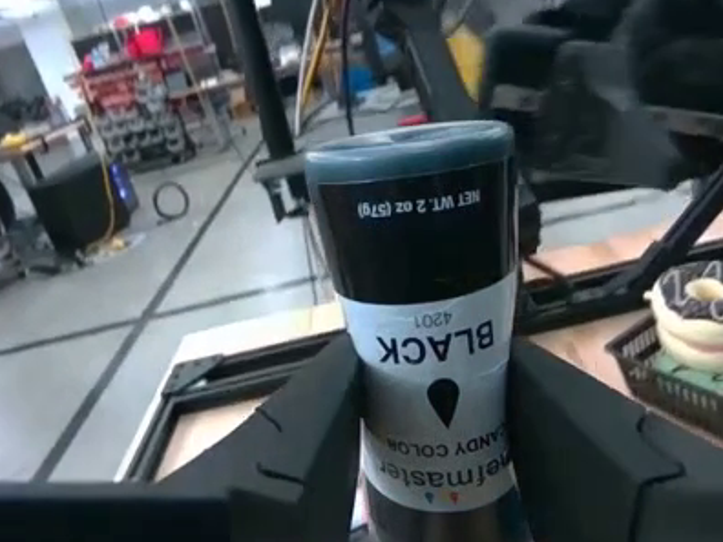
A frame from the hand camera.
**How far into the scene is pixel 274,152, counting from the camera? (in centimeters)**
~99.8 centimeters

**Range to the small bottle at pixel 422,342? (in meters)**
~0.092 meters

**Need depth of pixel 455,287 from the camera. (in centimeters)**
~9.0 centimeters

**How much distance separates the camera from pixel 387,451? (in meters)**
~0.099 meters

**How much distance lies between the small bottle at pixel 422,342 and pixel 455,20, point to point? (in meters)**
~0.436 meters

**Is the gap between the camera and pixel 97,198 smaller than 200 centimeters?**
No

